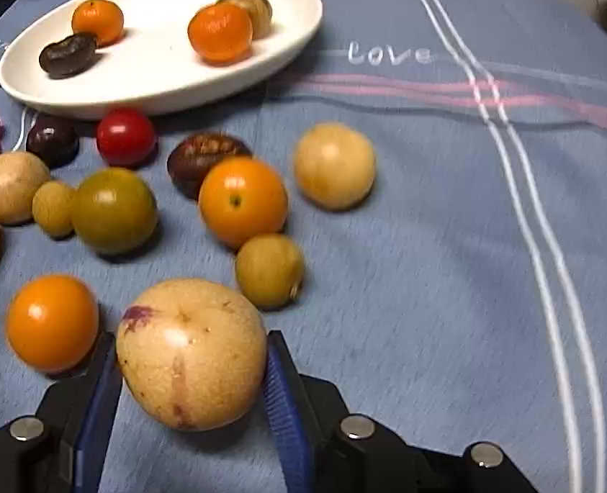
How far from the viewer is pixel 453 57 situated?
29.6 centimetres

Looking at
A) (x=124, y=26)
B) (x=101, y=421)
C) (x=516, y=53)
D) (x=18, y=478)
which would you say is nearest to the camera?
(x=18, y=478)

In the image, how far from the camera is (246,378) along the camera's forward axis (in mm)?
103

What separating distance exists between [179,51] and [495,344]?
28.9 centimetres

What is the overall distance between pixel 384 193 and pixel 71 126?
0.588 ft

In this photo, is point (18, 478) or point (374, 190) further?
point (374, 190)

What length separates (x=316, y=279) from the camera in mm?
182

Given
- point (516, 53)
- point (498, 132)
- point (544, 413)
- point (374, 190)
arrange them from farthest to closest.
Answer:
point (516, 53), point (498, 132), point (374, 190), point (544, 413)

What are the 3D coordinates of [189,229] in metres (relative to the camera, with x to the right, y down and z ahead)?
(-0.052, -0.008, 0.199)

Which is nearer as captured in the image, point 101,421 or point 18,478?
point 18,478

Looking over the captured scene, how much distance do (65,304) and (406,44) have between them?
0.965 ft

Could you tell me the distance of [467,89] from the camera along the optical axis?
0.882ft

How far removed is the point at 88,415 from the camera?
0.075 meters

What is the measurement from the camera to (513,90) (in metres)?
0.267

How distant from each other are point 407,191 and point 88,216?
148 millimetres

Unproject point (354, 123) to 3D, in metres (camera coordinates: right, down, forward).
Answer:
(0.031, -0.070, 0.248)

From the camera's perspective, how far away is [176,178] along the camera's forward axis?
0.206 m

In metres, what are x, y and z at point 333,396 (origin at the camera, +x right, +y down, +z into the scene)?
(0.007, 0.032, 0.093)

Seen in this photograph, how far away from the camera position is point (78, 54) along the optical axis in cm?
27.9

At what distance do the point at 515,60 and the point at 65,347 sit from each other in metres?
0.349

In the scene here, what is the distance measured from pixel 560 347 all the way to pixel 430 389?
6.4cm

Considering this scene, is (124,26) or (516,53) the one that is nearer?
(516,53)

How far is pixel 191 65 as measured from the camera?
289 mm
